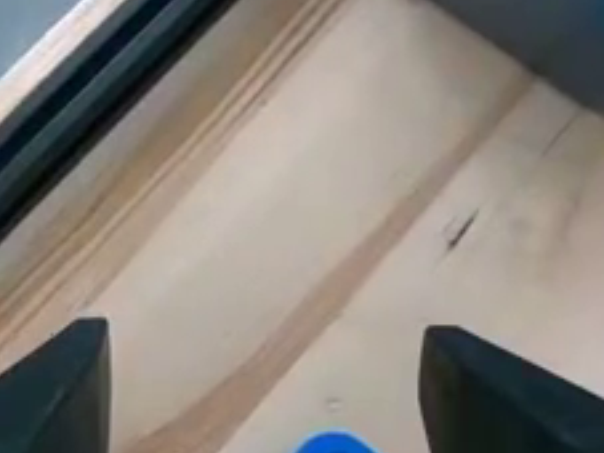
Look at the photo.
Which is farther from the spot the photo was taken from, the spot at (99, 99) or the spot at (474, 379)? I'd go with the spot at (99, 99).
How far does the camera sit from the spot at (46, 187)? Roughly 271 mm.
Estimate depth: the spot at (49, 411). 76 mm, roughly.
Depth to the spot at (384, 158), please. Close to 276 mm.
Please determine how far apart the spot at (46, 187) and the spot at (464, 17) are. 145 mm or so.
